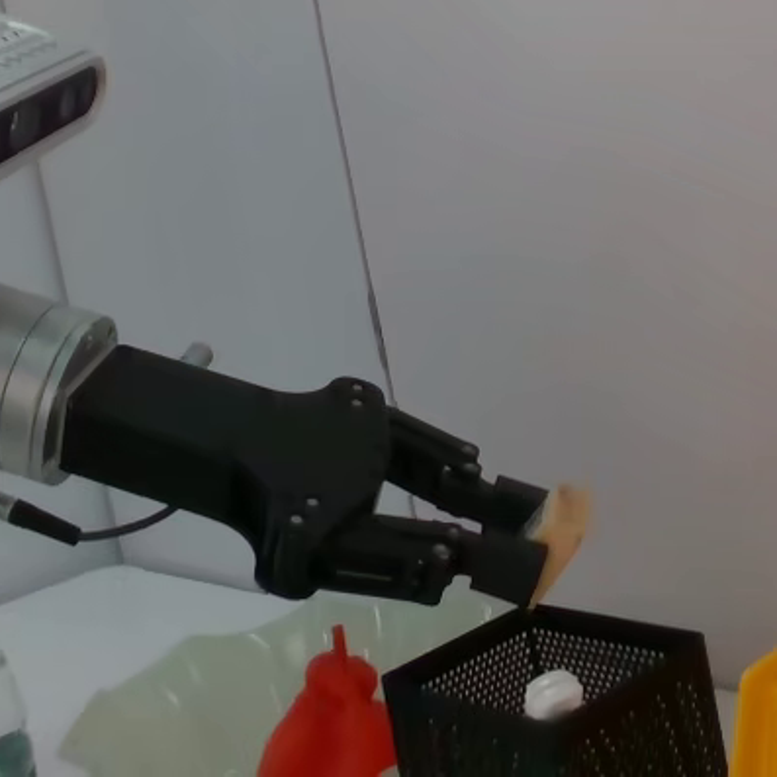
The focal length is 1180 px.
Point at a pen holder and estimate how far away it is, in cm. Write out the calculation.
Pixel: (474, 729)
Opposite edges: (384, 691), (713, 691)
Apparent size = 713 - 384 = 329 px
Actual size ≈ 10.1 cm
Distance from the camera = focal length × actual size / apparent size = 1180 × 10.1 / 329 = 36.2 cm
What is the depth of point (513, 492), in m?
0.38
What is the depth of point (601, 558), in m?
0.61
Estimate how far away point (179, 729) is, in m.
0.56
